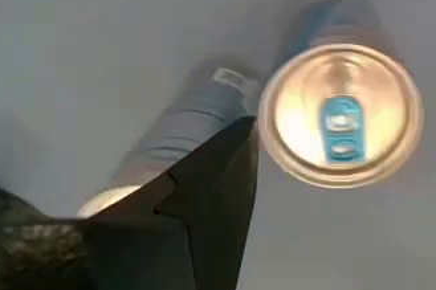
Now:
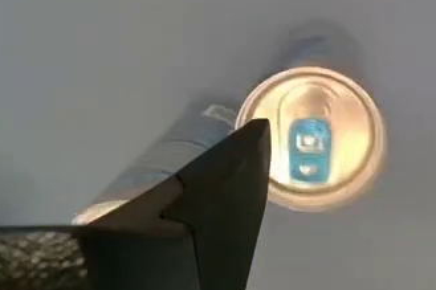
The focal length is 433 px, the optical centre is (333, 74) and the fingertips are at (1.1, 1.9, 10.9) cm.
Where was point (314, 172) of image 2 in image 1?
[348, 152]
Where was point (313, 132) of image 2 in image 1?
[345, 112]
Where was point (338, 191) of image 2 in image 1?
[369, 170]
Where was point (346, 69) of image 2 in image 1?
[376, 40]
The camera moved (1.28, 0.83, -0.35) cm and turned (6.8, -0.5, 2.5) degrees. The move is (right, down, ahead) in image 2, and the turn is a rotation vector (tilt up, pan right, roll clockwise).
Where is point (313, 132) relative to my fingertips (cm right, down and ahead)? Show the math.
Match in image 1: (345, 112)
Lens distortion: small
With the camera's turn undone = (345, 112) rotated by (-6.8, 0.5, -2.5) degrees = (352, 164)
Shift in x = 352 − 313 = 39 px
Pixels from centre = 352 − 333 = 19 px
Depth = (focal length × move right − pixels from centre × move ahead) / shift = (433 × 1.28 − 19 × (-0.35)) / 39 = (554.24 − (-6.65)) / 39 = 560.89 / 39 = 14.4 cm
Right of the camera = (x − centre x) × depth / focal length = (313 − 333) × 14.4 / 433 = -0.7 cm
Down from the camera = (y − centre y) × depth / focal length = (132 − 74) × 14.4 / 433 = 1.9 cm
Offset = (right, down, depth) − fingertips = (-0.7, 1.9, 14.4) − (1.1, 1.9, 10.9) = (-1.8, 0.0, 3.5) cm
Would closing now pinch that exact spot? no
